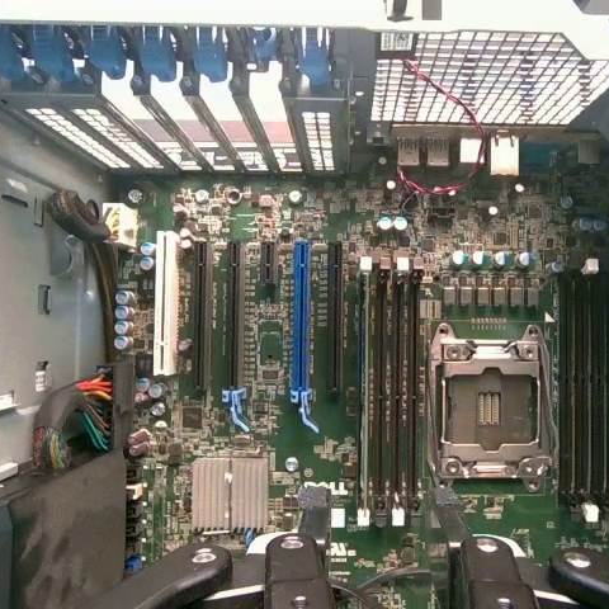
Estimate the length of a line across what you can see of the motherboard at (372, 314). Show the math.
True size ≈ 25.1 cm
Endpoints: (370, 168), (377, 570)
Size in the image = √((377 - 370)² + (570 - 168)²) = 402 px
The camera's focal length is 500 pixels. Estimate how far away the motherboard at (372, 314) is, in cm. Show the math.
Depth = focal length × true size / size in the image = 500 × 25.1 / 402 = 31.2 cm
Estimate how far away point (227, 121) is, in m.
0.234
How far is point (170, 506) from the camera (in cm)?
30.6
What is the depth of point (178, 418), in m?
0.308
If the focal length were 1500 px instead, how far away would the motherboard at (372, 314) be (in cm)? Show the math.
Depth = focal length × true size / size in the image = 1500 × 25.1 / 402 = 93.7 cm
